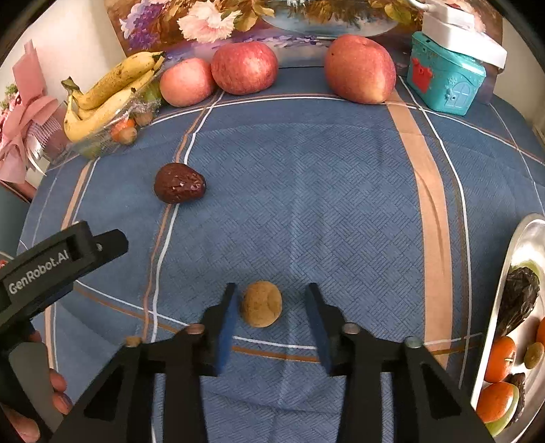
Q: For the small round fruit seen at (261, 304) and the plastic tray seen at (108, 131), which is farther from the camera?
A: The plastic tray.
Q: Which sits in front relative to the camera, the tablecloth seen at (306, 204) or the spot at pixel (216, 360)?
A: The spot at pixel (216, 360).
Q: Is the spot at pixel (312, 109) at less than 37 centimetres from the camera? (Y/N)
A: Y.
Q: Depth estimate for the wrinkled date seen at (179, 183), please. A rough figure will do. Write numbers in words.
A: Fifteen centimetres.
Q: Depth-wise, which is further back, the spot at pixel (306, 123) or the spot at pixel (176, 88)?
A: The spot at pixel (176, 88).
Q: What is the true 3D distance from the wrinkled date seen at (179, 183) to the plastic tray seen at (108, 131)? A rough figure will do. Write numbers in words.
A: Seventeen centimetres.
Q: How far apart are the small round fruit seen at (261, 304) and the spot at pixel (367, 93) in real space, point to point? A rough figure will do. Write numbers in words.
A: Nineteen centimetres.
Q: Give the depth of the spot at pixel (168, 210) relative to the camera. A rough figure will do. Write numbers in words.
A: Sixteen centimetres.
